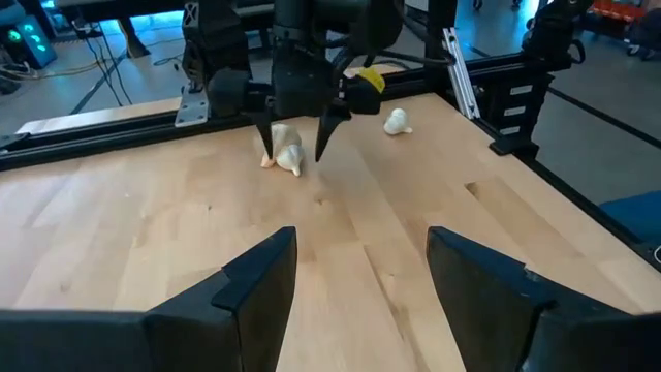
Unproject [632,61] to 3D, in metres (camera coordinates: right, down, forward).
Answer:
(2.203, -0.940, 2.439)

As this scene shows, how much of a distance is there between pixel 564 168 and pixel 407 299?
5.359ft

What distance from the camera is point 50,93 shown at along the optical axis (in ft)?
9.851

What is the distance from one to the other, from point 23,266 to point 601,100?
2.652m

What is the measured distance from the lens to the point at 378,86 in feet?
1.299

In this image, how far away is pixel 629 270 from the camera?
285 millimetres

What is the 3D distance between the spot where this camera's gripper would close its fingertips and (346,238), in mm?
233

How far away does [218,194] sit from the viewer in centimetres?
41.1

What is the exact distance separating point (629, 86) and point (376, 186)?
2628 millimetres

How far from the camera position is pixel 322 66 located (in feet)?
1.035

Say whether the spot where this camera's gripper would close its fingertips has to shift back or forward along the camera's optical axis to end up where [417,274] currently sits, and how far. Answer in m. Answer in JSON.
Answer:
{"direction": "forward", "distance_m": 0.190}

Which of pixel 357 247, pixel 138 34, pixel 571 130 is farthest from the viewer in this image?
pixel 138 34

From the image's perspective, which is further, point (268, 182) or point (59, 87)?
point (59, 87)

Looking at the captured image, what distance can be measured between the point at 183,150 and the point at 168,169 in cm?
4.9

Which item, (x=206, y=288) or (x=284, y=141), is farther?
(x=284, y=141)

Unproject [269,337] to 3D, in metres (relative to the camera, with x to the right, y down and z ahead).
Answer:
(-0.014, 0.033, 0.075)

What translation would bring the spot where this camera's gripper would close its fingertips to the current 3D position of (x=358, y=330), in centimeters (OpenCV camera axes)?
(1.0, 9.2, 15.3)

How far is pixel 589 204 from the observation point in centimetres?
35.0

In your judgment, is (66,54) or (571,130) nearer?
(571,130)

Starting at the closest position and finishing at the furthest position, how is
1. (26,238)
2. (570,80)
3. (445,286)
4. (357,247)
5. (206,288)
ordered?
(206,288), (445,286), (357,247), (26,238), (570,80)

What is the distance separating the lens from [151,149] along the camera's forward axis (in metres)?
0.510

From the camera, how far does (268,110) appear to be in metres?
0.372

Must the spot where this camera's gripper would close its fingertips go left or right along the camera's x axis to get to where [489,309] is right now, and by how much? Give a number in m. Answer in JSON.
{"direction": "right", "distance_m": 0.024}

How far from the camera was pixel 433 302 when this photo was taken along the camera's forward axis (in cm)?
27.7

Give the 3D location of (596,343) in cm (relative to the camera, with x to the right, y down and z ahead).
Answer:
(3.8, 2.2, 4.7)

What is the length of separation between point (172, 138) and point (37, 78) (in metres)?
4.060
